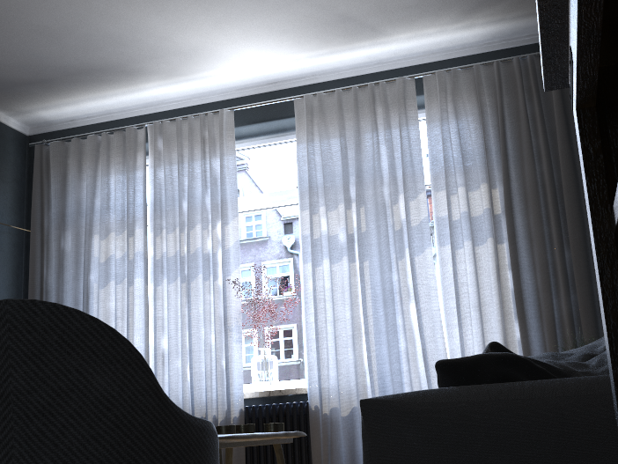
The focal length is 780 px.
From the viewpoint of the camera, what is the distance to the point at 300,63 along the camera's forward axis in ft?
17.6

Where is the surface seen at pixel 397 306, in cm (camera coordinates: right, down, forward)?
(55, 46, 479)

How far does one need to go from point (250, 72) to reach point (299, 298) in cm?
160

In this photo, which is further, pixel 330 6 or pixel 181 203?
pixel 181 203

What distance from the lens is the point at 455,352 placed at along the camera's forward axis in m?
4.62

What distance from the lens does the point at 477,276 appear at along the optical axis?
4.66 metres

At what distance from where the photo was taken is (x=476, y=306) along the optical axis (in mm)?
4655

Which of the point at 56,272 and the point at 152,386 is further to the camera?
the point at 56,272

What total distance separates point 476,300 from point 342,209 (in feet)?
3.47

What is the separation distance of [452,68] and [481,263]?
131 cm

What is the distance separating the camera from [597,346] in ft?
6.50

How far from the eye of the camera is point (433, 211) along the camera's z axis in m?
4.89

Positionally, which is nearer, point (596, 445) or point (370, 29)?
point (596, 445)

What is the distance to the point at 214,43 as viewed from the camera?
5.05 metres

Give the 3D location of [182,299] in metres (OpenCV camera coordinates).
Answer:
(-0.84, 0.45, 5.24)

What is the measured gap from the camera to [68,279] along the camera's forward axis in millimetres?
5645

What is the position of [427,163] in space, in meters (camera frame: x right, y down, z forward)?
(0.82, -0.47, 5.37)

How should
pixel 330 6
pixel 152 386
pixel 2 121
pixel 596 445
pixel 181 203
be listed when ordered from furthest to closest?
pixel 2 121 > pixel 181 203 > pixel 330 6 > pixel 152 386 > pixel 596 445

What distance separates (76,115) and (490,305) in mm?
3439

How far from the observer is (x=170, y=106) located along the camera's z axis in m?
5.86

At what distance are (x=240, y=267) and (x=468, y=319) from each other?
179 cm

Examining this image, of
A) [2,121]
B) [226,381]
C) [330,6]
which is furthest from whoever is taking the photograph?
[2,121]

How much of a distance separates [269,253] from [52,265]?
5.15 feet
